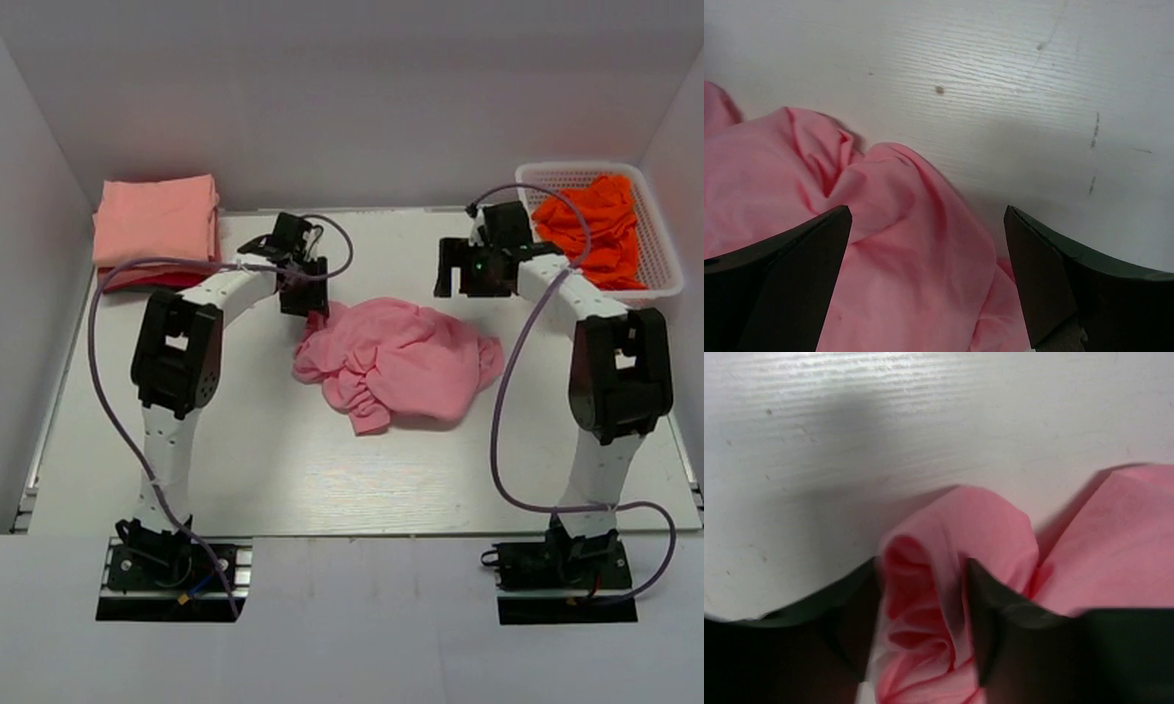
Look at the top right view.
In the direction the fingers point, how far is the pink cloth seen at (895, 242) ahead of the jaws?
31 mm
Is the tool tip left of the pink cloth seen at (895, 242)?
no
